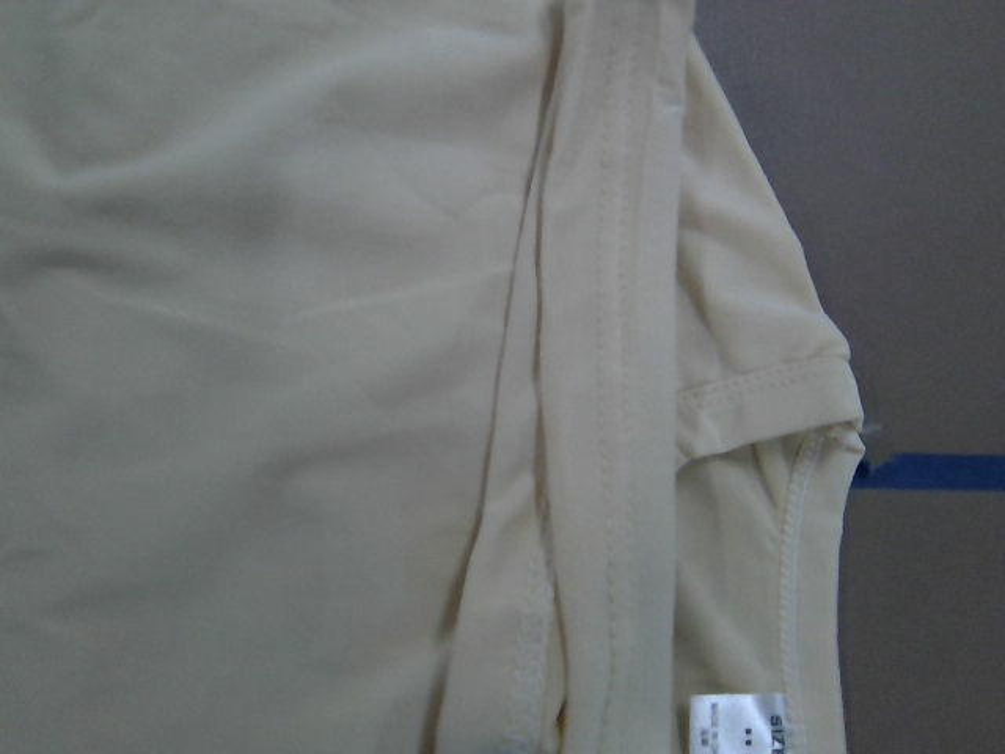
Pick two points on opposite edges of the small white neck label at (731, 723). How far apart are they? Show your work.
Real size: about 2.4 cm
Endpoints: (690, 723), (787, 723)
Size in the image = 787 - 690 = 97 px
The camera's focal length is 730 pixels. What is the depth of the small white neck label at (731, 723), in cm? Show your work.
Distance from the camera = focal length * real size / size in the image = 730 * 2.4 / 97 = 18.1 cm
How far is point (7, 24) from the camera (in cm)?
19.0
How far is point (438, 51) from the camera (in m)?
0.20
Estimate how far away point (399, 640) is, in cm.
16.9
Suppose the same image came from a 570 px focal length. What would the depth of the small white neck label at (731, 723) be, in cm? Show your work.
Distance from the camera = focal length * real size / size in the image = 570 * 2.4 / 97 = 14.1 cm
